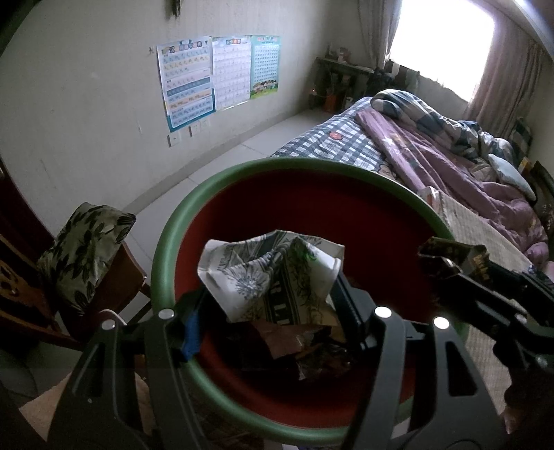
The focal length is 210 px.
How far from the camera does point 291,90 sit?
201.1 cm

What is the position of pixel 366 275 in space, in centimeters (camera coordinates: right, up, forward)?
(11.4, -7.3, 24.6)

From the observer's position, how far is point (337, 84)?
2303mm

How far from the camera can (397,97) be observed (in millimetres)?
1235

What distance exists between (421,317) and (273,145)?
6.018ft

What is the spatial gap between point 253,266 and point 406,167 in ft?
3.577

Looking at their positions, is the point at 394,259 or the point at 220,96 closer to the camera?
the point at 394,259

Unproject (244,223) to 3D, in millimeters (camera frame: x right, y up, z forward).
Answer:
(-31, -6, 211)

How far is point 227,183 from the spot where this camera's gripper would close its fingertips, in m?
0.085

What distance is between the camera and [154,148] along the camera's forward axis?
1.129 meters

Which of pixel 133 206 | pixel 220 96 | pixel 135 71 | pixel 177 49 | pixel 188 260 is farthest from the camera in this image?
pixel 220 96

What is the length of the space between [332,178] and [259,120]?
1.888 m

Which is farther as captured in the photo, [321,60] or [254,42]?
[321,60]

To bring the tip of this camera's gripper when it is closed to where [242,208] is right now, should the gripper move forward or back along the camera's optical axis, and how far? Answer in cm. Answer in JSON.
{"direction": "forward", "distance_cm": 7.0}

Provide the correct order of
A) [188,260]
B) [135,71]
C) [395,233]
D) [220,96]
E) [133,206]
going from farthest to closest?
1. [220,96]
2. [133,206]
3. [135,71]
4. [395,233]
5. [188,260]

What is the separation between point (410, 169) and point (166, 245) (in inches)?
44.19

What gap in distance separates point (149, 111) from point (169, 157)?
0.372m

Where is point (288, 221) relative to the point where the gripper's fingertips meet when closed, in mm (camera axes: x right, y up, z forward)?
(14, 31, 107)

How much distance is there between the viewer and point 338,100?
7.848 feet

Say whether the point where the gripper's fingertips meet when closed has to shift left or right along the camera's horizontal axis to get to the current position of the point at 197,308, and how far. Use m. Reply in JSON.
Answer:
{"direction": "left", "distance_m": 0.033}

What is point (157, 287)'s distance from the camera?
0.098 metres

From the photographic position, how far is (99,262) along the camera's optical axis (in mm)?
494

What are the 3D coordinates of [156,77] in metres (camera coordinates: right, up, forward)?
(-0.667, 0.783, 0.854)

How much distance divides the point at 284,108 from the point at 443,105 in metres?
2.022

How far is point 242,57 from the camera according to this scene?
1254 mm

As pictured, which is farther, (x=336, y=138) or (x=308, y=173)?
(x=336, y=138)

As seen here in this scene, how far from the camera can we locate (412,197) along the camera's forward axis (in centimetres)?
18.3
